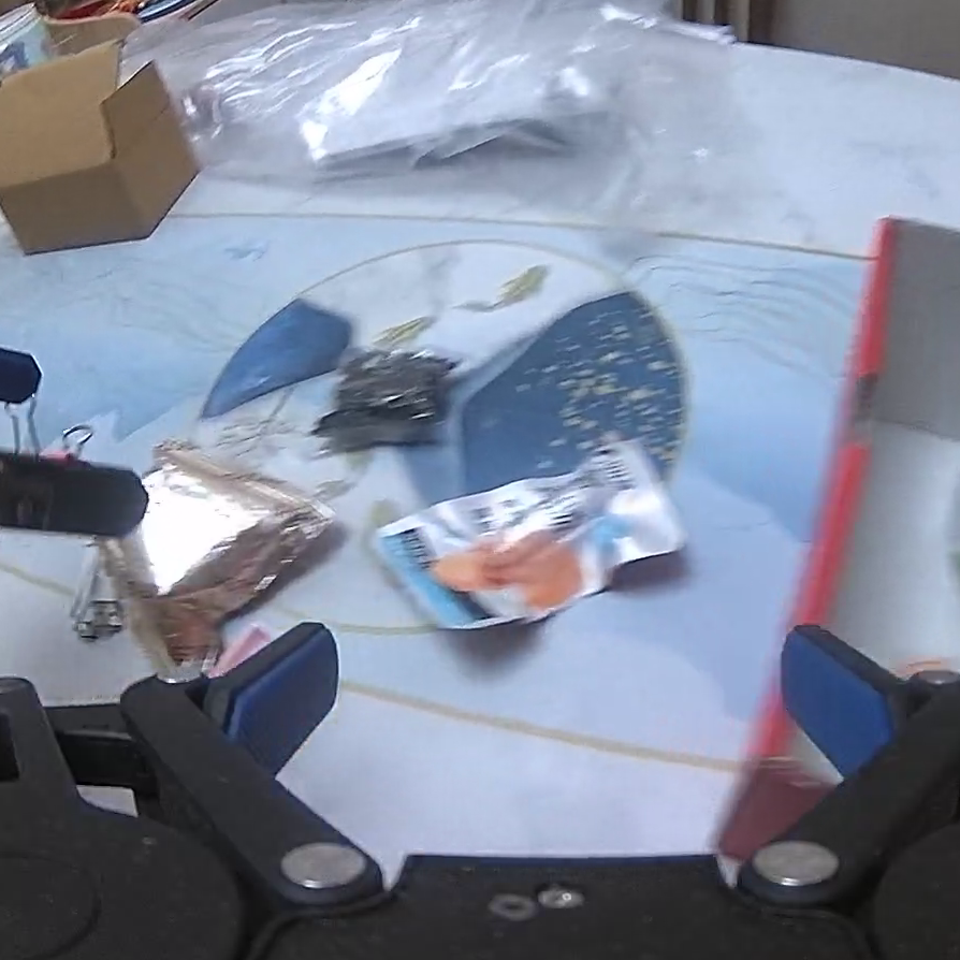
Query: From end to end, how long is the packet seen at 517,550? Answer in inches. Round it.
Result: 4 inches
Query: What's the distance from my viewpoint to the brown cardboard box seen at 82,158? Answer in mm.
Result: 461 millimeters
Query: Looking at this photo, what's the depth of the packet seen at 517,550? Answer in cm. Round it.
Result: 31 centimeters
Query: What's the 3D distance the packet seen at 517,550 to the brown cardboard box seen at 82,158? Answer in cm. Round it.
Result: 43 centimeters
